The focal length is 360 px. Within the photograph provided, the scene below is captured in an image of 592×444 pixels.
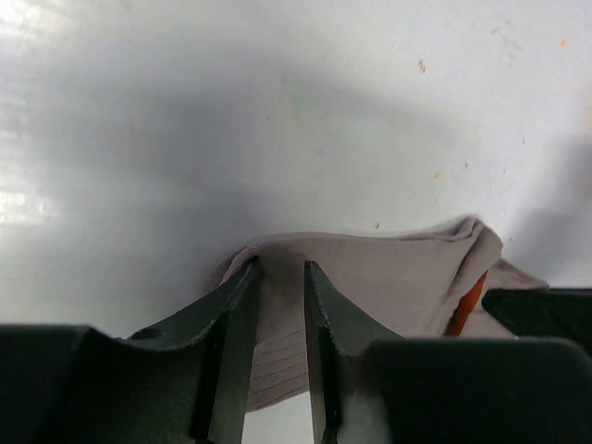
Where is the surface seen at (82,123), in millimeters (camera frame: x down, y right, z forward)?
(-30, -64, 108)

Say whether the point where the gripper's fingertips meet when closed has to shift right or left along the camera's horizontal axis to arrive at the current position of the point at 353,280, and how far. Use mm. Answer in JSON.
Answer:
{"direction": "right", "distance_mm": 36}

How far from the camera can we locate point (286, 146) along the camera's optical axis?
0.467 ft

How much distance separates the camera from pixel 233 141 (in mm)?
132

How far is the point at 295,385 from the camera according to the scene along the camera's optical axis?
186 millimetres

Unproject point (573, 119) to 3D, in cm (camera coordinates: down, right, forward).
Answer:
(-6.8, 18.2, 23.3)

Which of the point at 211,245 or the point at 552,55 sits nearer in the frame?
the point at 211,245

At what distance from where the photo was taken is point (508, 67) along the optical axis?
18.7 cm

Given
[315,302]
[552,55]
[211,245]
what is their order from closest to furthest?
1. [315,302]
2. [211,245]
3. [552,55]

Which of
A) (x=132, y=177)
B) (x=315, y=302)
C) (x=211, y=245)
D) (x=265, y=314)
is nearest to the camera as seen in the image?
(x=315, y=302)

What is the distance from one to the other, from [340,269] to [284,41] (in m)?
0.102

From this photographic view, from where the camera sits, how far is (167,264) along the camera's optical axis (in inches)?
5.34

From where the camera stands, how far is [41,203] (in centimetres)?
11.0

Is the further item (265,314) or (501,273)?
(501,273)

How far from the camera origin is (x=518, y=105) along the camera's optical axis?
201mm

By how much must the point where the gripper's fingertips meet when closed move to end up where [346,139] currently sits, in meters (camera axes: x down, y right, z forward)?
(-0.054, 0.028, 0.005)

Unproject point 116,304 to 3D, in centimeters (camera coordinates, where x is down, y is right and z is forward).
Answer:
(2.9, -6.5, 13.1)

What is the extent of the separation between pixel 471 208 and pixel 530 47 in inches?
3.54

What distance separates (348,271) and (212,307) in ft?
0.319

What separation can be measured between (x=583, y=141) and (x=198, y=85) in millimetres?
264

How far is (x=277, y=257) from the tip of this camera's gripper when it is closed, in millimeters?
7

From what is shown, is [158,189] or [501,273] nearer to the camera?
[158,189]

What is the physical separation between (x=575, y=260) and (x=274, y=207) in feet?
0.972

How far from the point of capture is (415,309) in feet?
0.700

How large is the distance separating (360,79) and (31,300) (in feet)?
0.474

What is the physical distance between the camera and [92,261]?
0.122 metres

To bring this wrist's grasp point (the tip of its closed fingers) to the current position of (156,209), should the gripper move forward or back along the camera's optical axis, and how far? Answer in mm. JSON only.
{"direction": "back", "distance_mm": 22}
